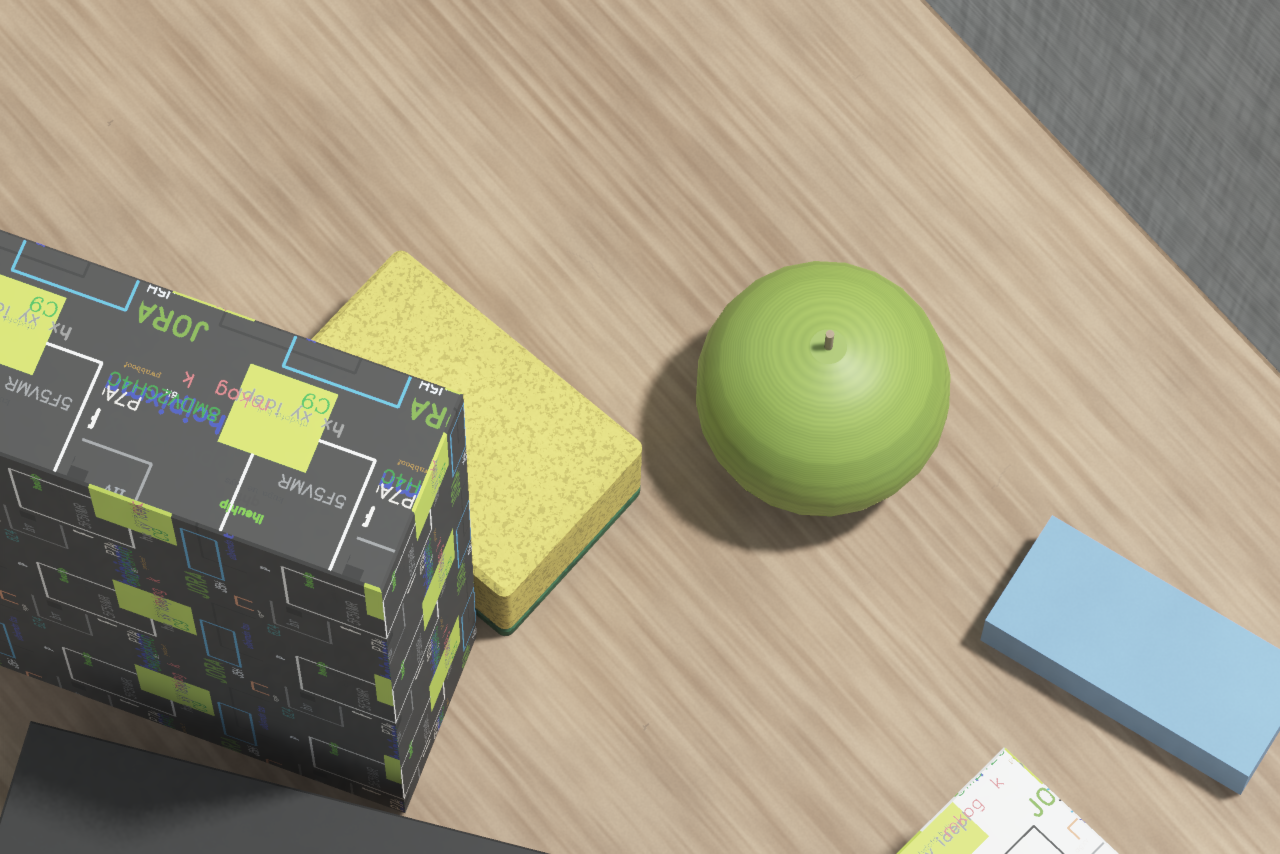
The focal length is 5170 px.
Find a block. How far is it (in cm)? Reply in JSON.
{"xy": [1141, 653], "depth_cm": 152.2}
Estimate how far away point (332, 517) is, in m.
1.334
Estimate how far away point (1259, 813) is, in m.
1.526
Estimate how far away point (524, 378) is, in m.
1.526
